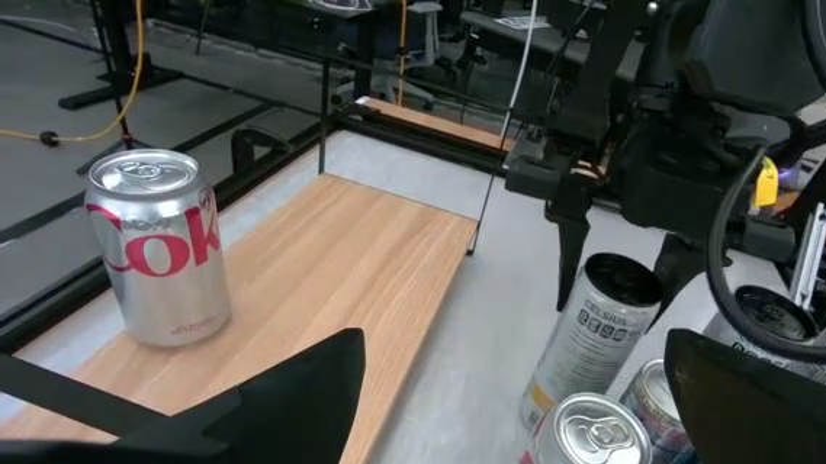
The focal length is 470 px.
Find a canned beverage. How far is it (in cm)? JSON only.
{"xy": [150, 202], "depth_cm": 26.1}
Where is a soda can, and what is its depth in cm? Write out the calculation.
Position in the image: (611, 309)
Edges: (552, 332), (622, 364)
Span in pixels = √((622 − 552)² + (364 − 332)²) = 77 px
Real span ≈ 5.2 cm
Distance from the camera = focal length × real span ÷ span in pixels = 470 × 5.2 ÷ 77 = 31.7 cm
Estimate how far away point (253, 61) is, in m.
3.275
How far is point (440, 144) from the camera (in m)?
0.781
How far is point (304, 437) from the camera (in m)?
0.076
